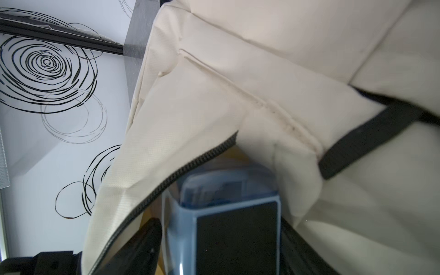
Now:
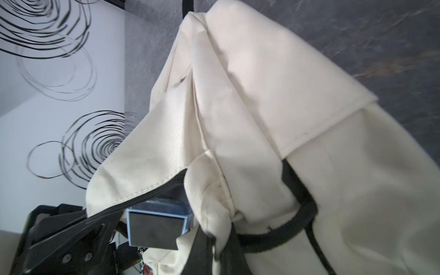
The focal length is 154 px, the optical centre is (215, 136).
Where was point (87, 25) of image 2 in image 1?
[95, 75]
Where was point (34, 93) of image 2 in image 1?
[57, 142]
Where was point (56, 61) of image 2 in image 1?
[73, 111]
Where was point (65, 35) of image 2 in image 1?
[78, 88]
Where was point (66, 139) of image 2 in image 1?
[87, 178]
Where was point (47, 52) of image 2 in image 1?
[65, 105]
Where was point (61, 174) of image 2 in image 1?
[85, 212]
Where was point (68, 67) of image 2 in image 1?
[83, 113]
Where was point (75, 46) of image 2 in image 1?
[87, 94]
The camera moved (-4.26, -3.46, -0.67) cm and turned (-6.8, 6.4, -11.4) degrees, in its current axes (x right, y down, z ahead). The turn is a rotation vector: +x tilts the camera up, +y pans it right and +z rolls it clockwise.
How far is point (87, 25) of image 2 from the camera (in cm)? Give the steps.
Same point in image 1: (95, 75)
Lens distortion: small, but non-square pixels can throw off triangulation
Depth by eye ~ 55.3 cm
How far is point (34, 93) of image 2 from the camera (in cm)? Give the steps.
Same point in image 1: (57, 142)
Lens distortion: small
Corrected for the turn = (57, 142) rotated by (6.8, -6.4, 11.4) degrees = (18, 85)
Parallax in x = 18 - 34 = -16 px
Pixels from centre = 18 - 215 = -197 px
Depth = (focal length * move right - pixels from centre * move ahead) / parallax = (154 * (-4.26) - (-197) * (-0.67)) / (-16) = (-656.04 - 131.99) / (-16) = -788.03 / (-16) = 49.3 cm
